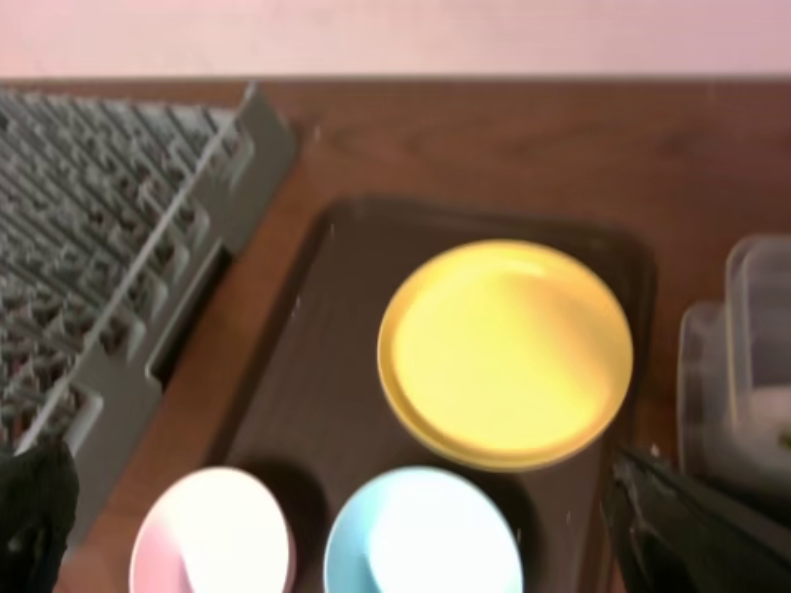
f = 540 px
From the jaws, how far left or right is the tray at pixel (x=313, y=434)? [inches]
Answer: The arm's lateral step to align the jaws with the tray at pixel (x=313, y=434) is 0.7 in to the left.
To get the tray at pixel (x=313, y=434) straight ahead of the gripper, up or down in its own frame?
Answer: To aim directly at the tray at pixel (x=313, y=434), the end effector must shift, in its own frame, down.
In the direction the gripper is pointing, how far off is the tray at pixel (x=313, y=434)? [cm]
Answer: In the gripper's forward direction, the gap from the tips to the tray at pixel (x=313, y=434) measures 27.5 cm.
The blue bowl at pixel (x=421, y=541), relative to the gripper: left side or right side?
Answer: Compared with the jaws, the blue bowl at pixel (x=421, y=541) is off to the right.
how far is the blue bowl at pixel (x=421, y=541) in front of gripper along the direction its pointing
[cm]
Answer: The forward distance from the fingertips along the approach axis to the blue bowl at pixel (x=421, y=541) is 19.4 cm.
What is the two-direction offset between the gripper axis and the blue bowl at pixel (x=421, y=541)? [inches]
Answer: In gripper coordinates, pointing the fingers straight at the blue bowl at pixel (x=421, y=541) calls for a shift of 2.4 in to the right and 9.4 in down.
